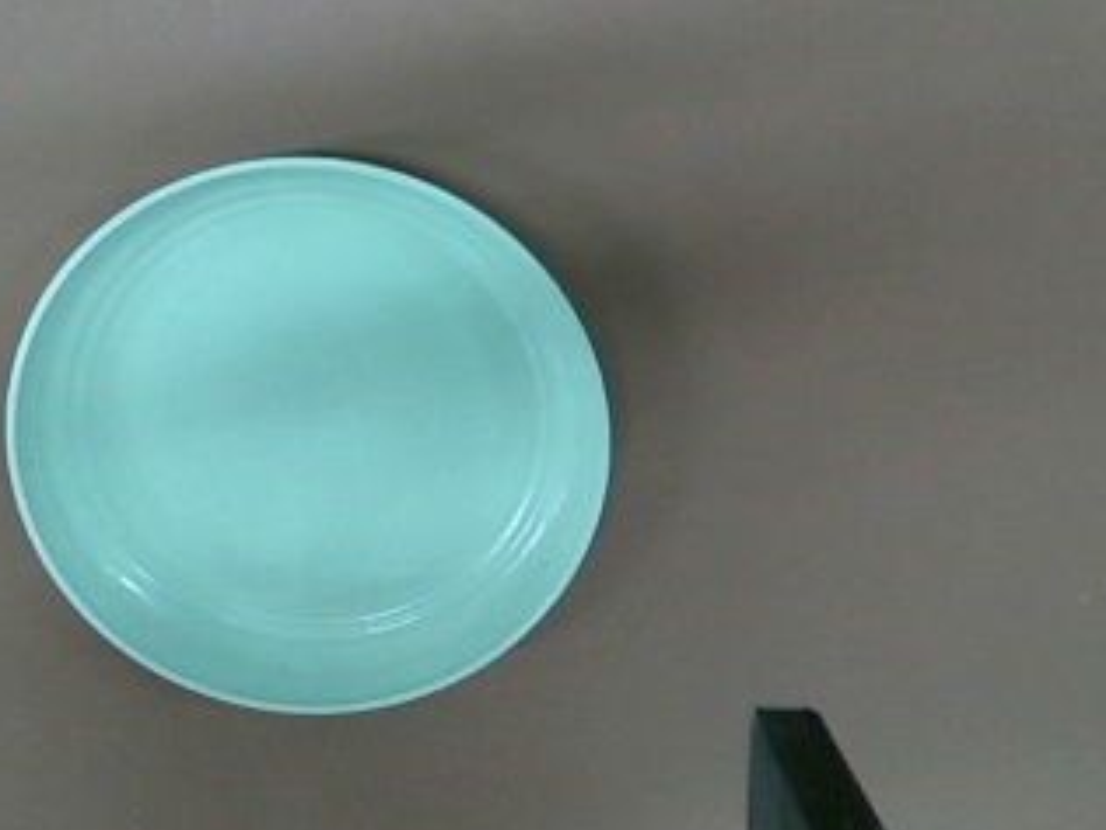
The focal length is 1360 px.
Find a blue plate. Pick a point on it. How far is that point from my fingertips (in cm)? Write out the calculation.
Where the fingertips would meet: at (359, 742), depth ≈ 16.4 cm
Blue plate: at (313, 432), depth ≈ 46.5 cm
Forward = object depth - fingertip depth = 46.5 - 16.4 = 30.1 cm
Right of the fingertips ≈ -3.5 cm
Down from the fingertips ≈ 0.7 cm
Total distance = sqrt(forward^2 + right^2 + down^2) = sqrt(30.1^2 + (-3.5)^2 + 0.7^2) = 30.3 cm
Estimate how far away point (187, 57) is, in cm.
43.6
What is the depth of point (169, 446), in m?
0.466
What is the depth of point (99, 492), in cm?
46.4
